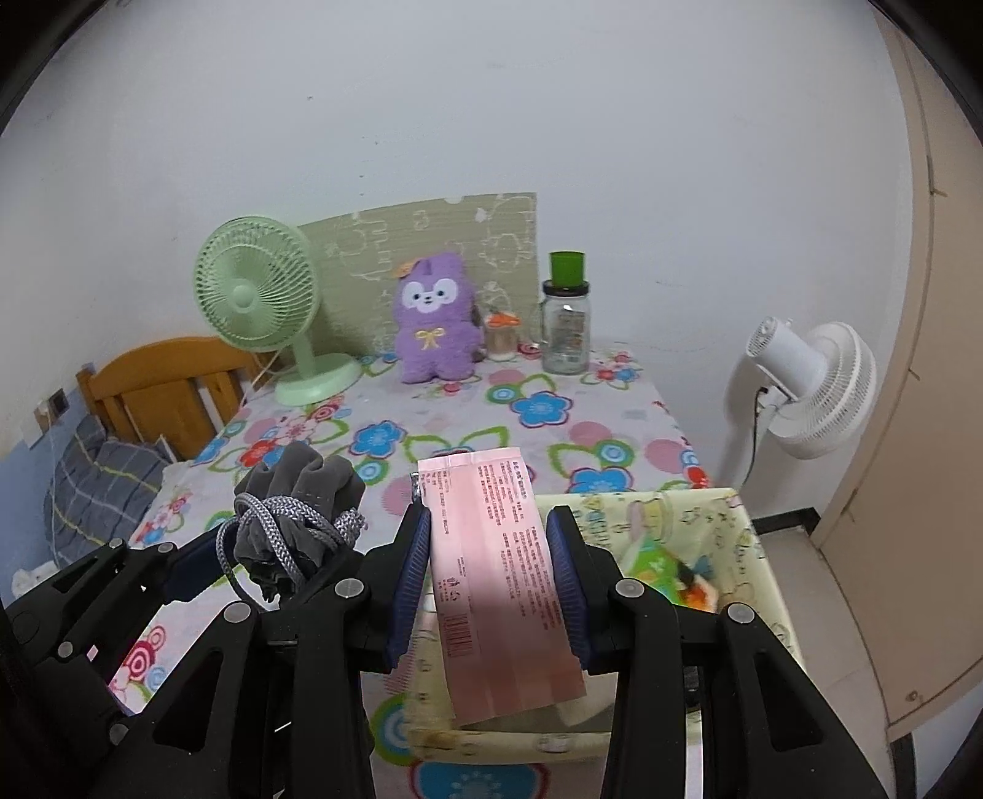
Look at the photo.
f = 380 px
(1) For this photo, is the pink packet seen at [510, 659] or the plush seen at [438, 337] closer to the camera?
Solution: the pink packet
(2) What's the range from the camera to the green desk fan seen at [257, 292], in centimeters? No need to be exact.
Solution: 43 cm
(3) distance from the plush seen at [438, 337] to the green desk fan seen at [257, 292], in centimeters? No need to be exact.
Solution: 28 cm
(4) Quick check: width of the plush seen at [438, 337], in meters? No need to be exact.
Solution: 0.13 m
